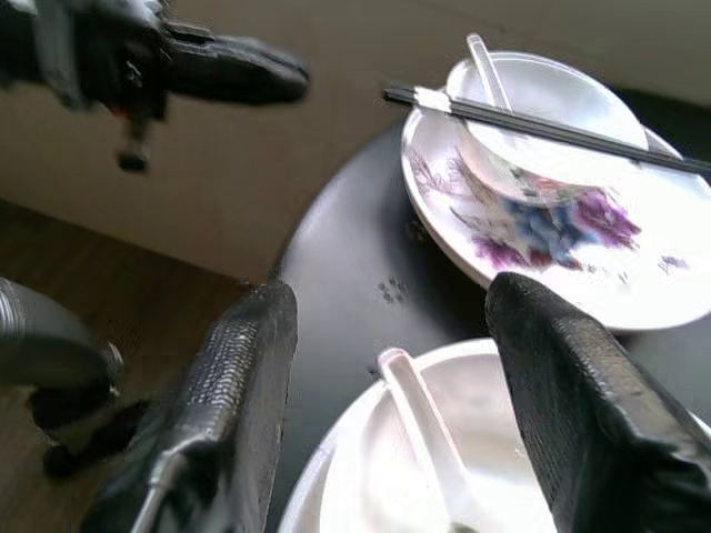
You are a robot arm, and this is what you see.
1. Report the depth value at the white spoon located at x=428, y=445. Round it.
18 centimeters
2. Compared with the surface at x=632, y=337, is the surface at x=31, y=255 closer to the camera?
No
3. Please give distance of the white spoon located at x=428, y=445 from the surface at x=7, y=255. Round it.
109 centimeters
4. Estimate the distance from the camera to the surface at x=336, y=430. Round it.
17 centimeters
